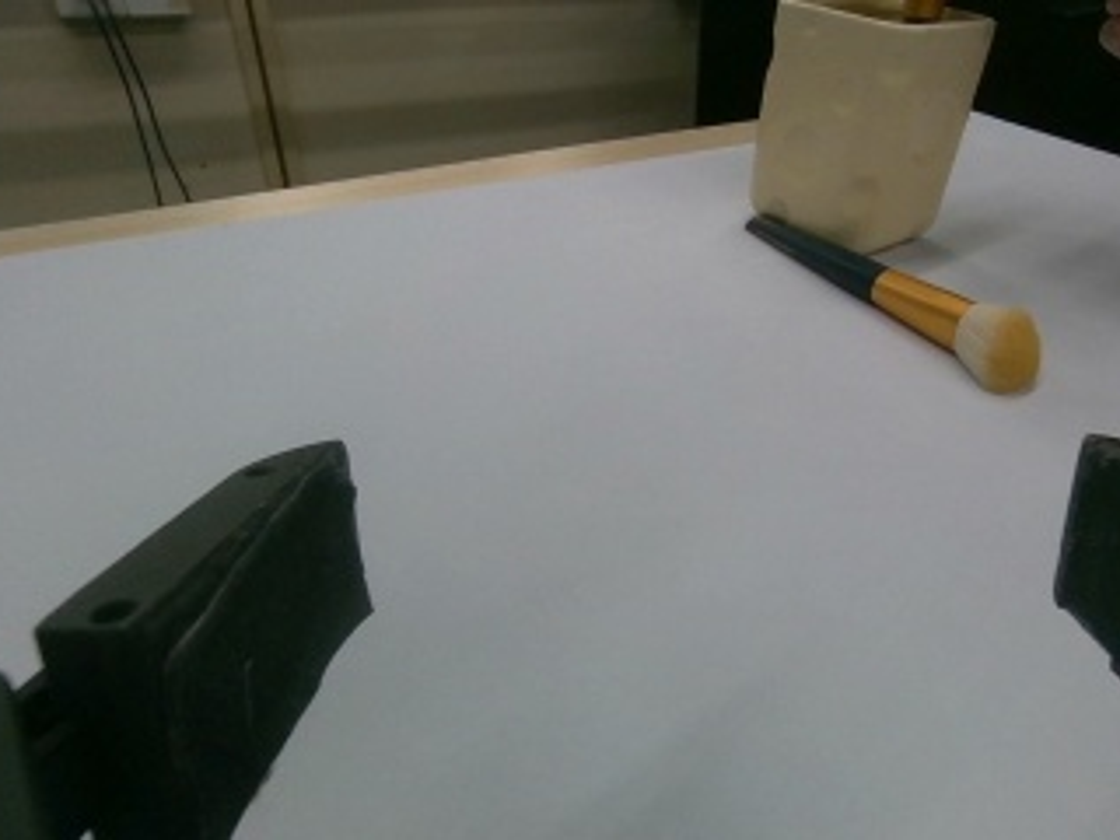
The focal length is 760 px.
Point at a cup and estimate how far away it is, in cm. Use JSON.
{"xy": [873, 75], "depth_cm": 32.6}
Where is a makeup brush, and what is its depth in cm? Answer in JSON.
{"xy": [985, 330], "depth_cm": 29.0}
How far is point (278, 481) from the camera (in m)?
0.082
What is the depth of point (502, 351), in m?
0.293
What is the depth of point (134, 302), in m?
0.302
